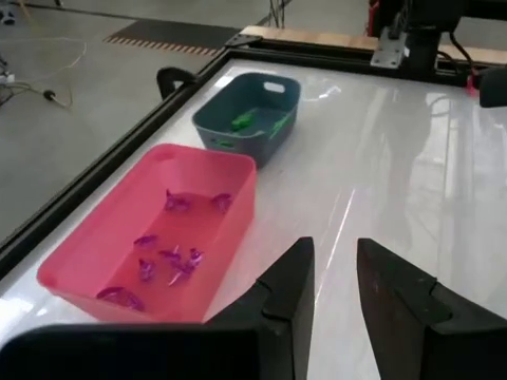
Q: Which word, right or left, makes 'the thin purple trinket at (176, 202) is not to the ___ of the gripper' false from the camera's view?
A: Left
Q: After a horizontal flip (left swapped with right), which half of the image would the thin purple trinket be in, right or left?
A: Right
